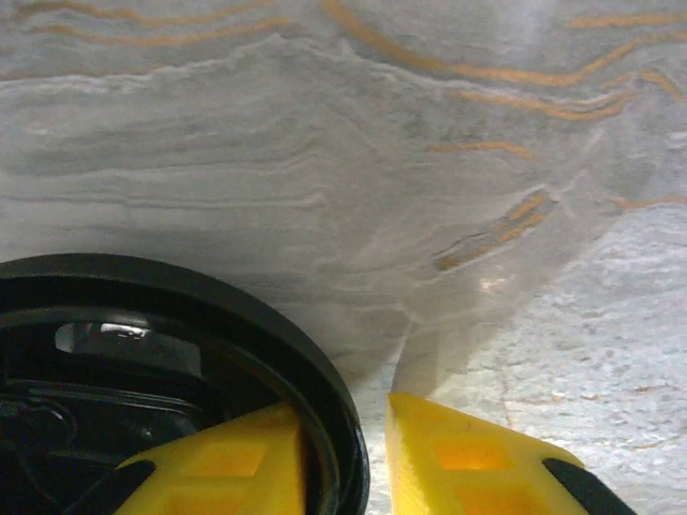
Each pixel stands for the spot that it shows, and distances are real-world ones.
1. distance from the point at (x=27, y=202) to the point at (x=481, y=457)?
Just about 9.5 centimetres.
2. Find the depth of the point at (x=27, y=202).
Around 7.9 centimetres.
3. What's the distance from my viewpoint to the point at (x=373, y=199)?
It's roughly 7.7 centimetres from the lens.
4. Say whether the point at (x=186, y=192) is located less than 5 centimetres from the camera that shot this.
no
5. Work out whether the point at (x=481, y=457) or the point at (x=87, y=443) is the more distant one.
That would be the point at (x=87, y=443).
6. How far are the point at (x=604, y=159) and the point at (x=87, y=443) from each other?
11.9 centimetres or so.
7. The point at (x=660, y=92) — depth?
Its depth is about 6.9 centimetres.
